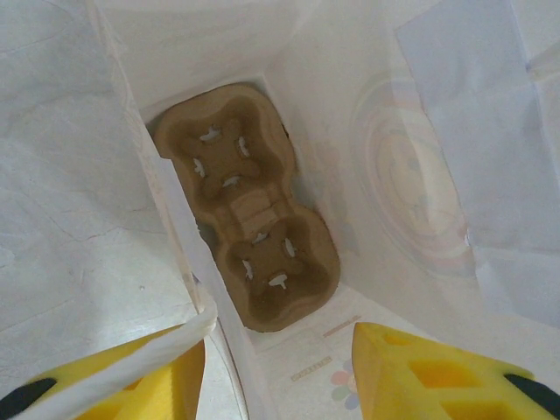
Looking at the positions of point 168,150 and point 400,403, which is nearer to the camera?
point 400,403

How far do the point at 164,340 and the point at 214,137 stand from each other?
265mm

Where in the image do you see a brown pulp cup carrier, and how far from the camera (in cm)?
(249,214), 32.4 cm

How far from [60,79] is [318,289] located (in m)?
0.29

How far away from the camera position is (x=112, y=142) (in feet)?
0.98

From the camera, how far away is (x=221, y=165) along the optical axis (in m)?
0.33

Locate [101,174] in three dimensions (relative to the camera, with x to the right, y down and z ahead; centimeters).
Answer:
(-15.1, -3.2, 29.8)

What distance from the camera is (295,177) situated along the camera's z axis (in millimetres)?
330

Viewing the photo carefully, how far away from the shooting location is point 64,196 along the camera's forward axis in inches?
11.43

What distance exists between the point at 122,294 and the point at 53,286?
2.21 inches

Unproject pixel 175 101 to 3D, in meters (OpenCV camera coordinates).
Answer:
(-0.080, -0.088, 0.275)

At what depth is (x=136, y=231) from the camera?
0.31 metres

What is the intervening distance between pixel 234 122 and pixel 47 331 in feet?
0.81

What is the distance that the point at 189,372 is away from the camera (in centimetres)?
8.0

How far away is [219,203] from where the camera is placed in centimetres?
32.1

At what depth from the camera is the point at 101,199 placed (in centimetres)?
30.0

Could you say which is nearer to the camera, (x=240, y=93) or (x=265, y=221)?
(x=240, y=93)

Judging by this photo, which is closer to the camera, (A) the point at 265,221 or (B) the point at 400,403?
(B) the point at 400,403
